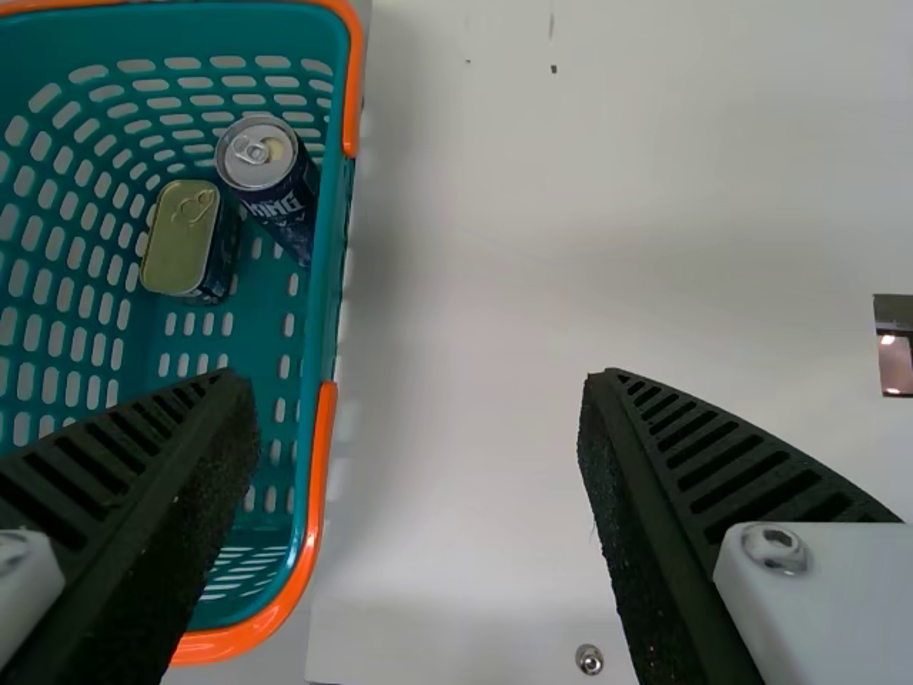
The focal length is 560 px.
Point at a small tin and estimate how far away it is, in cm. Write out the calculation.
Pixel: (191, 250)
Endpoints: (180, 296), (208, 181)
Span in pixels = sqrt((208 - 180)**2 + (296 - 181)**2) = 118 px
Actual span ~ 10.2 cm
Distance = focal length * actual span / span in pixels = 560 * 10.2 / 118 = 48.4 cm
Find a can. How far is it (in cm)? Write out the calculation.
Pixel: (264, 163)
Endpoints: (250, 212), (313, 162)
Span in pixels = sqrt((313 - 250)**2 + (212 - 162)**2) = 80 px
Actual span ~ 5.3 cm
Distance = focal length * actual span / span in pixels = 560 * 5.3 / 80 = 37.1 cm
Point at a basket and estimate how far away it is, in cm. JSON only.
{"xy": [121, 93], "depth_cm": 41.6}
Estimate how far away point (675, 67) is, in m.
0.37
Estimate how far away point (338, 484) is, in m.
0.32
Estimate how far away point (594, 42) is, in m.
0.37
